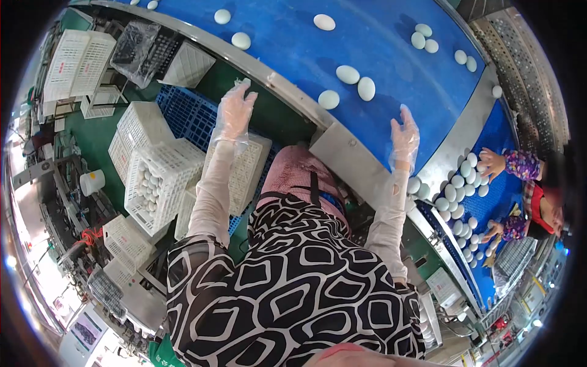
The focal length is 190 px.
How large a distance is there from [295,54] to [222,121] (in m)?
0.269

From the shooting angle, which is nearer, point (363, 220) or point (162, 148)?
point (363, 220)

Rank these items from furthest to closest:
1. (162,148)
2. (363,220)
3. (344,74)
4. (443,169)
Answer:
1. (162,148)
2. (363,220)
3. (443,169)
4. (344,74)

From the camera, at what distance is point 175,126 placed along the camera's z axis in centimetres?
121.9

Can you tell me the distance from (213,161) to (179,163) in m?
0.768

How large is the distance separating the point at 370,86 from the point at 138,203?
148.8cm

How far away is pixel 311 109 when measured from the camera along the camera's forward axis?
1.385ft

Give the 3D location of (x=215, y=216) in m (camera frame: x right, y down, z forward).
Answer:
(-0.149, 0.059, 0.352)

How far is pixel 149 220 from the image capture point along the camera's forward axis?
0.975 m

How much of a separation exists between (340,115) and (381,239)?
1.046 feet

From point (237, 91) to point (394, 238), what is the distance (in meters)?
0.487

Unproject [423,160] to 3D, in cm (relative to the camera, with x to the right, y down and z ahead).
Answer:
(40.6, -7.9, 46.1)

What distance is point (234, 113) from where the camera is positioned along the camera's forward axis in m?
0.376

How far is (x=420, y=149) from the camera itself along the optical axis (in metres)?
0.450

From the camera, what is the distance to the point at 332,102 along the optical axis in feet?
1.368

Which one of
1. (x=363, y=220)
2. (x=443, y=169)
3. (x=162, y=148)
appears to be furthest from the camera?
(x=162, y=148)

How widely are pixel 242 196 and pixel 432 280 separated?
2514 mm

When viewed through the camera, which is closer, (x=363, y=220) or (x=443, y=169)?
(x=443, y=169)

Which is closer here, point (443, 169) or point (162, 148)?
point (443, 169)

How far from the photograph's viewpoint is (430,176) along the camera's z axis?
482 mm

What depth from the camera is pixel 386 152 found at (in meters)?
0.469

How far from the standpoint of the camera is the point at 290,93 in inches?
16.57

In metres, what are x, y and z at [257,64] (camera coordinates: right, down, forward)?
(-0.087, -0.329, 0.421)
